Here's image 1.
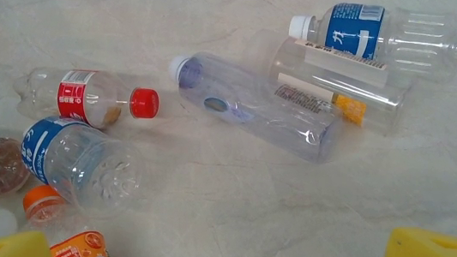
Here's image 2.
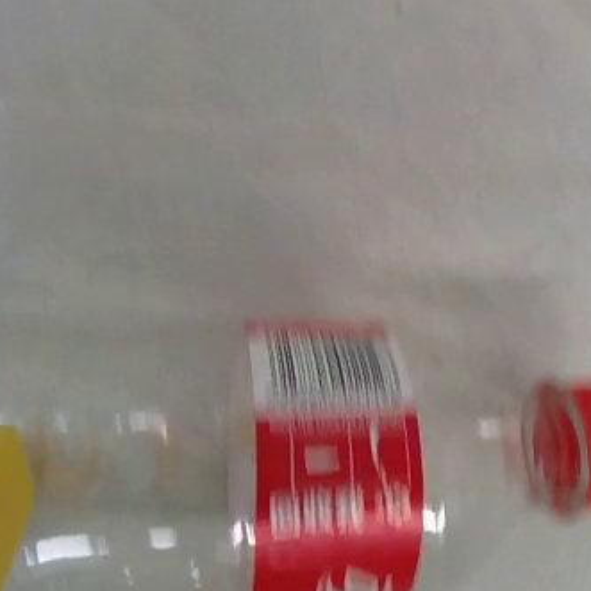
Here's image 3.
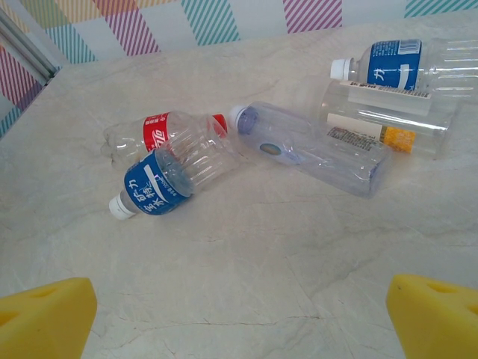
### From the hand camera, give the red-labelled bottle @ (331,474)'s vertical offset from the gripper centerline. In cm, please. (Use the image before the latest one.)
down by 2.6 centimetres

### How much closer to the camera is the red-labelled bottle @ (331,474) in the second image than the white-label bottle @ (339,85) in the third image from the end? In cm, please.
16.8 centimetres

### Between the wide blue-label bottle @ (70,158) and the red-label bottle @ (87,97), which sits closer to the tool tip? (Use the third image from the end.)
the wide blue-label bottle

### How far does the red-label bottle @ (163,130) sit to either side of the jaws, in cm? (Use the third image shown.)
left by 8.6 centimetres

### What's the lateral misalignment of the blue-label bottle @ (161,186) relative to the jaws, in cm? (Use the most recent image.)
left by 7.9 centimetres

